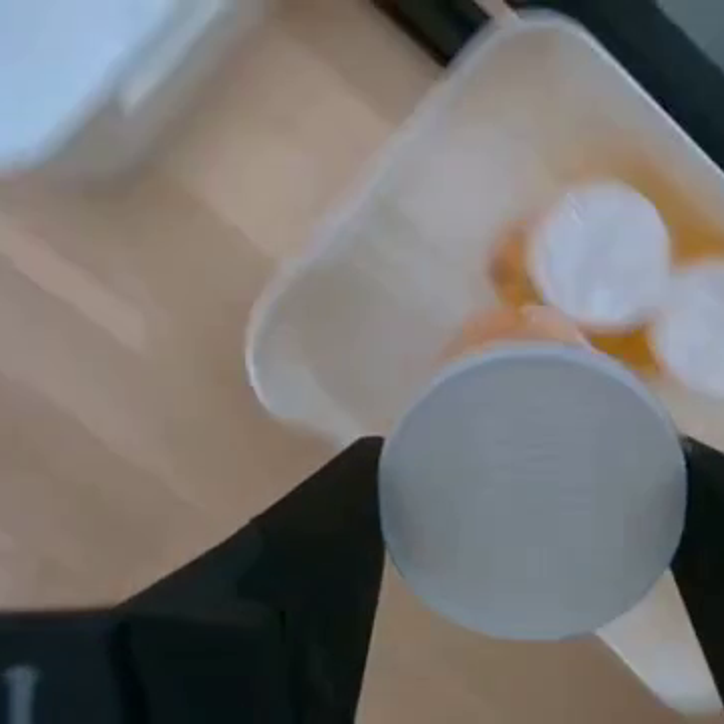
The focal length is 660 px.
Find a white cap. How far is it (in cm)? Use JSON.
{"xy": [598, 252], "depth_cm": 20.5}
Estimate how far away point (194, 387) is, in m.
0.251
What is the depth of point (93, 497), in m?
0.247
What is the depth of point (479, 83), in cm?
20.7
